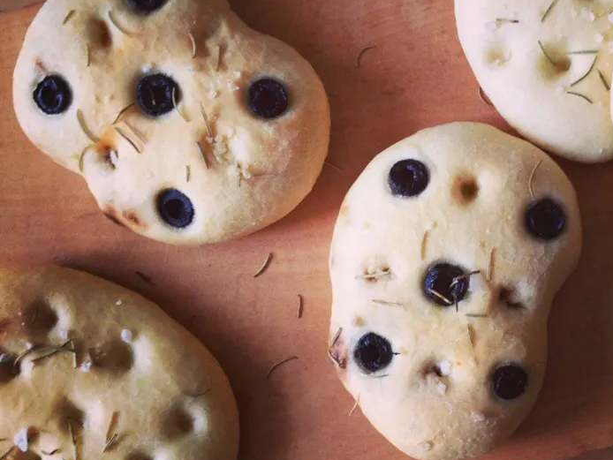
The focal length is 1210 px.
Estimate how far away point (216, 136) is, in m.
0.46
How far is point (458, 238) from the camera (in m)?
0.44
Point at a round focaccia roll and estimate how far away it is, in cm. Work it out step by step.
Location: (449, 287)
Edges: (422, 459), (478, 125)
Apparent size = √((478 − 422)² + (459 − 125)²) = 339 px
True size ≈ 12.5 cm
Distance from the camera = focal length × true size ÷ apparent size = 1210 × 12.5 ÷ 339 = 44.6 cm
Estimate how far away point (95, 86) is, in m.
0.45
